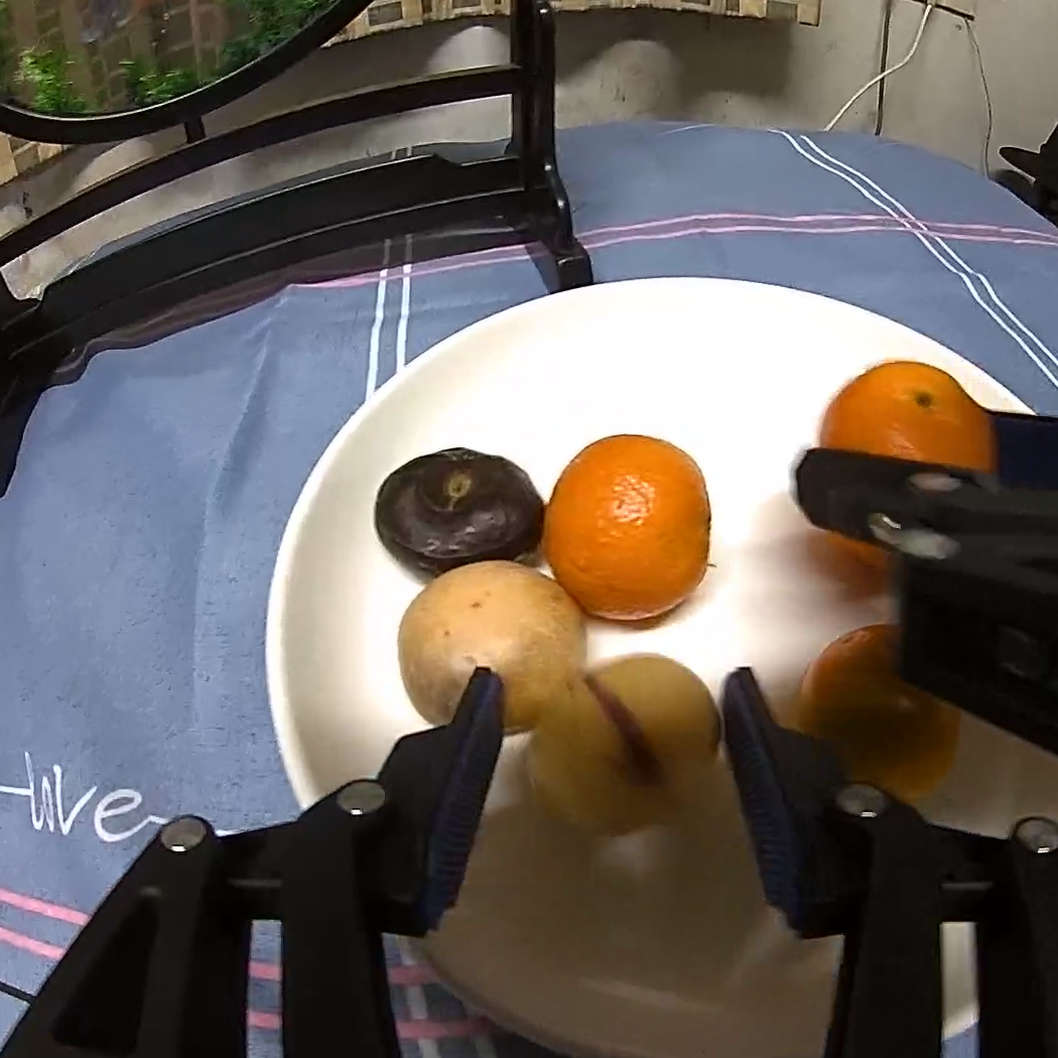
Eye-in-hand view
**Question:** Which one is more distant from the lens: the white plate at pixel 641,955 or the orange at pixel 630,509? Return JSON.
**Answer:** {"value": "orange"}

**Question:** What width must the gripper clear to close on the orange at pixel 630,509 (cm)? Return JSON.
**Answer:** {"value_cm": 4.0}

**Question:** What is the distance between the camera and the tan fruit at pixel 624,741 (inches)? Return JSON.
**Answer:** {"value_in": 4.0}

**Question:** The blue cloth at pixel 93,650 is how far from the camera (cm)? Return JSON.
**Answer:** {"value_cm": 15.3}

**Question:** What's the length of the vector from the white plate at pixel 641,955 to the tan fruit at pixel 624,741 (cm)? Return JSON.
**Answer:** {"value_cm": 5.5}

